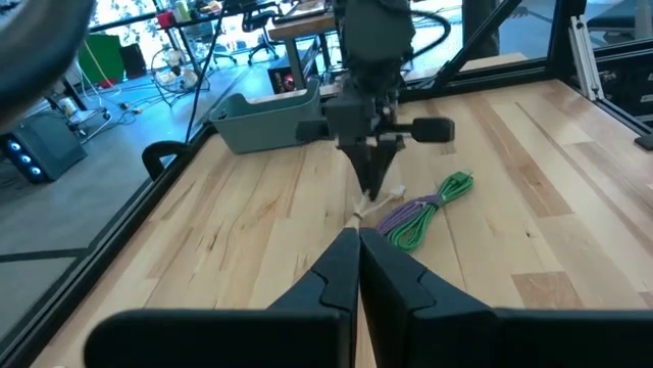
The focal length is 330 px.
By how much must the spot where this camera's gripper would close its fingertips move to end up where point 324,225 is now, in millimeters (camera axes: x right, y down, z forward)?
(-15, 31, 327)

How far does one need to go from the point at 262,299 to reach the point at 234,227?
0.479 feet

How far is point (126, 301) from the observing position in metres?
0.400

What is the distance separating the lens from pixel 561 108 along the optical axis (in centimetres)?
54.4

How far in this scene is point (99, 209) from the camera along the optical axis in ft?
8.258

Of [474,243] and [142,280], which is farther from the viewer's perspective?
[142,280]

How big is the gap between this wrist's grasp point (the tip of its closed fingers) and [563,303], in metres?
0.275

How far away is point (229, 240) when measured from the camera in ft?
1.485

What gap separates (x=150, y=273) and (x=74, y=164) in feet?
12.636

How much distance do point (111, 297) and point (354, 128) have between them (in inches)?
14.31

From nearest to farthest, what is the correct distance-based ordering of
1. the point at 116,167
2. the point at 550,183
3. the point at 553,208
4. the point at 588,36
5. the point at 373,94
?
the point at 373,94 → the point at 553,208 → the point at 550,183 → the point at 588,36 → the point at 116,167

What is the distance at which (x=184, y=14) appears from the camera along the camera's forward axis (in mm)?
3999

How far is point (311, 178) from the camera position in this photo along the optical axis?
0.535m

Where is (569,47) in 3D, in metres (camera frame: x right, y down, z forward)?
(0.438, -0.254, 0.594)

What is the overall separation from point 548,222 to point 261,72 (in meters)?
4.130

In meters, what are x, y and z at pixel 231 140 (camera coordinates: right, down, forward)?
(-0.189, -0.090, 0.640)

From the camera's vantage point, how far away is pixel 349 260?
0.080 metres

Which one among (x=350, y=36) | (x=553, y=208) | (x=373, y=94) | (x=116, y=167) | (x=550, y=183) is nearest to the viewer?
(x=350, y=36)

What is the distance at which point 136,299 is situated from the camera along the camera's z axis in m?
0.399

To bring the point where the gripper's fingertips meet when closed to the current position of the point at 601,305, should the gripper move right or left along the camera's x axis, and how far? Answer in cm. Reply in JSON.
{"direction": "right", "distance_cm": 22.1}

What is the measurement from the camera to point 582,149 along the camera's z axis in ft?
1.468

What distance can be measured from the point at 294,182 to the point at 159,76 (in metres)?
4.845

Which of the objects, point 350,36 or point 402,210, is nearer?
point 350,36

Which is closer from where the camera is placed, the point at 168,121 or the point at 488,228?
the point at 488,228

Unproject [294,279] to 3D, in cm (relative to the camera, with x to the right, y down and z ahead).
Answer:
(-3.9, 10.4, 37.2)

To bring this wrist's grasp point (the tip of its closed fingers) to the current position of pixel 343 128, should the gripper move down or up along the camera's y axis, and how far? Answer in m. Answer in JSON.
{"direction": "up", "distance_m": 0.082}

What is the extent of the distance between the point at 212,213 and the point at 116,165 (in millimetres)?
3229
